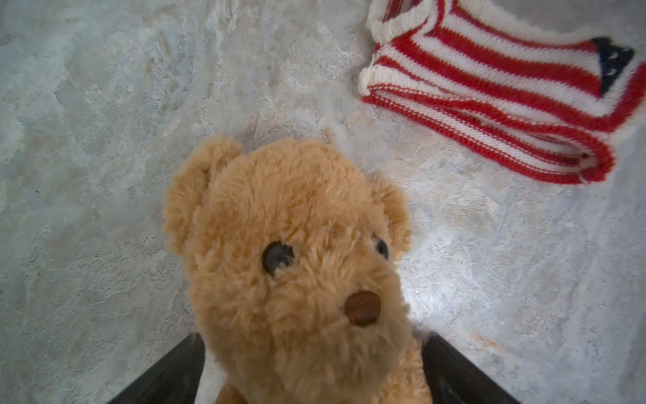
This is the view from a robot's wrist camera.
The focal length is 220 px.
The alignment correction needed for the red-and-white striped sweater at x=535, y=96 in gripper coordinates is 16.0 cm right and 8.7 cm up.
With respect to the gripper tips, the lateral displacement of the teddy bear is 0.9 cm left.
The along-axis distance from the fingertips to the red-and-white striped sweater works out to 11.4 cm.
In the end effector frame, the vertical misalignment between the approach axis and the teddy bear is 4.0 cm up.
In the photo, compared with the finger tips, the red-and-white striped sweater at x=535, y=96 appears higher.
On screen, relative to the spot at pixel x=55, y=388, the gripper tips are higher.
